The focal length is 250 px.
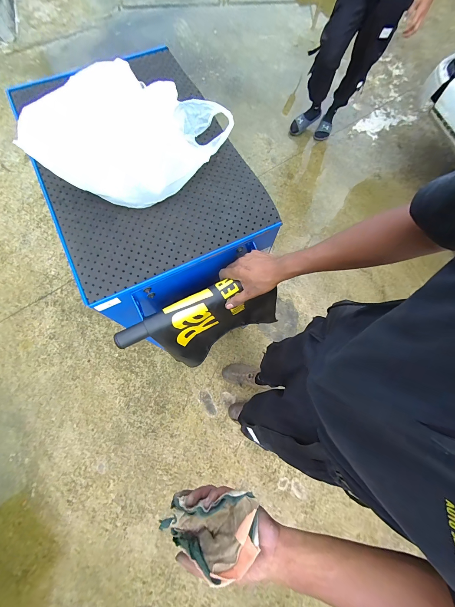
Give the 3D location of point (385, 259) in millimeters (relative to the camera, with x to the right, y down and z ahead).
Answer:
(272, -75, 430)

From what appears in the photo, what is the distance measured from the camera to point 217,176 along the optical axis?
603 millimetres

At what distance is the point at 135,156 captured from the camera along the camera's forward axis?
19.97 inches

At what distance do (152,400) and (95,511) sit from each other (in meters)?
0.560

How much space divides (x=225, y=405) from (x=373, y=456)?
1.173m

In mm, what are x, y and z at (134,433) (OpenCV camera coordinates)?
(-492, 690, 1326)

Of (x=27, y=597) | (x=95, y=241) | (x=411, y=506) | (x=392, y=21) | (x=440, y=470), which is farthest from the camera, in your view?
(x=392, y=21)

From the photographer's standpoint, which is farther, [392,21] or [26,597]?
[392,21]

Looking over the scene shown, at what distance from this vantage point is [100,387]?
1.384 m

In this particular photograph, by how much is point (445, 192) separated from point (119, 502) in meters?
1.662

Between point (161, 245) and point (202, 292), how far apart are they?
5.44 inches

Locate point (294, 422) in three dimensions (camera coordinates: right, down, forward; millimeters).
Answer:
(139, 247, 518)

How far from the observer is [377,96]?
1.954 meters

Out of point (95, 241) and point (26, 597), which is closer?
point (95, 241)

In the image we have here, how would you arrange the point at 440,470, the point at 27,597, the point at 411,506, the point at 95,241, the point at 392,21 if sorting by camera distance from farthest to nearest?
the point at 392,21 > the point at 27,597 > the point at 95,241 > the point at 411,506 > the point at 440,470

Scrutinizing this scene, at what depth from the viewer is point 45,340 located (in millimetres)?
1437

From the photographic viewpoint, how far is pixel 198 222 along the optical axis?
56.6 centimetres

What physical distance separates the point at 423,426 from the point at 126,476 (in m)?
1.480

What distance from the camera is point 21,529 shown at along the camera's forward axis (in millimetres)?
1188

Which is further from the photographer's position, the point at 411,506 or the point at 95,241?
the point at 95,241

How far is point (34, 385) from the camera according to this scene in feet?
4.485

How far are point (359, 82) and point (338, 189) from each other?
658 millimetres

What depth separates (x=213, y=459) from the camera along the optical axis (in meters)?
1.308
